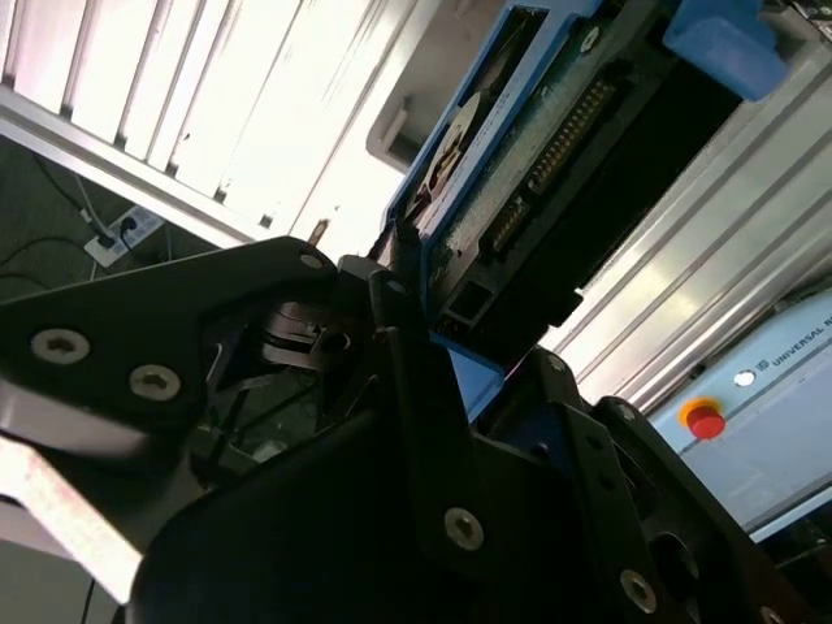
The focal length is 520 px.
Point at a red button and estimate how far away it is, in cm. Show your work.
Pixel: (706, 423)
Edges: (698, 407), (713, 437)
Size in pixels = √((713 − 698)² + (437 − 407)²) = 34 px
Actual size ≈ 3.0 cm
Distance = focal length × actual size ÷ size in pixels = 520 × 3.0 ÷ 34 = 45.9 cm
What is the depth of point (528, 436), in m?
0.109
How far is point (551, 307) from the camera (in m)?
0.119
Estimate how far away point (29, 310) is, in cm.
6.8
